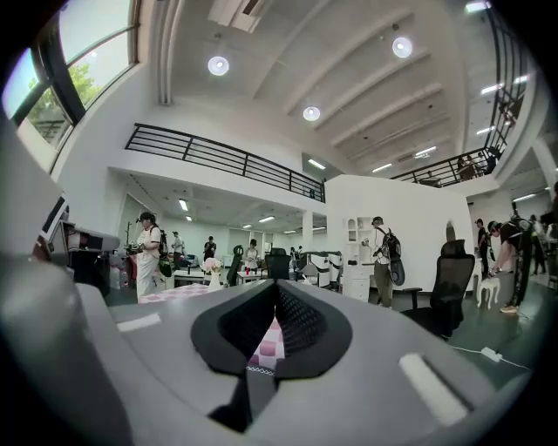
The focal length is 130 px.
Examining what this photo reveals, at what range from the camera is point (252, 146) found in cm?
315.9

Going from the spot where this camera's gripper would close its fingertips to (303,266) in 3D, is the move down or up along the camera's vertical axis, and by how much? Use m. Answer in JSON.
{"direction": "down", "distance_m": 1.026}

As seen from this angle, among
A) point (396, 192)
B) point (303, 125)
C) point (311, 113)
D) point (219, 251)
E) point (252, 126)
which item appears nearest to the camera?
point (396, 192)

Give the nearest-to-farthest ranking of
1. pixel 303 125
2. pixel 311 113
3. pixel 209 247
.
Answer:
1. pixel 311 113
2. pixel 303 125
3. pixel 209 247

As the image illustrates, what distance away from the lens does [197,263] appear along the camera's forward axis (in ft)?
16.589

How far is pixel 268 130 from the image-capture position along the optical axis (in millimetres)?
3461

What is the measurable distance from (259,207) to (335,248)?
243.0 cm

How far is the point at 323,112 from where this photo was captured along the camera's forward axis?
3.231 m

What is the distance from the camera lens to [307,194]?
150.61 inches

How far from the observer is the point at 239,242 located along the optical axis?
5.864 meters

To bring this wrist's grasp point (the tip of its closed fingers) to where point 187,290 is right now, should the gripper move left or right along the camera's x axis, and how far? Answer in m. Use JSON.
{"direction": "left", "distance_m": 0.697}

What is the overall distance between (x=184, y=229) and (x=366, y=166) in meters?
8.013

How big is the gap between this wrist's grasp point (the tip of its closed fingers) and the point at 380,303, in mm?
2660

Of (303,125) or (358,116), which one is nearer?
(358,116)

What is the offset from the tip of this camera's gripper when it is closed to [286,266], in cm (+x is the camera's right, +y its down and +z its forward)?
(14.0, 82.6, 219.9)

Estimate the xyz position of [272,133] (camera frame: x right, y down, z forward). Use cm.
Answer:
(-19.8, -251.7, 350.3)

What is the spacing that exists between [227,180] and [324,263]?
9.074 ft

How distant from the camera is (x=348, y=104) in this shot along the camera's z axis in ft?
8.794

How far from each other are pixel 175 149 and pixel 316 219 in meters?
4.238

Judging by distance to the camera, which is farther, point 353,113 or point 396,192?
point 353,113

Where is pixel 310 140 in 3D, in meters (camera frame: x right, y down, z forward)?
(1.056, -2.588, 3.936)

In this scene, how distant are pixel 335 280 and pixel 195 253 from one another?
5.509 metres

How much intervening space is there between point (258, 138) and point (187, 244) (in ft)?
16.566

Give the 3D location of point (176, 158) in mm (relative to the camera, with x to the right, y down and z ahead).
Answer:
(-2098, -1231, 2137)

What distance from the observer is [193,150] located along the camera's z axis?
7.505 ft

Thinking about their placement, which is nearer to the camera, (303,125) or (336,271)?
(336,271)

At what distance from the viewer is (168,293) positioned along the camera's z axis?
2.217 ft
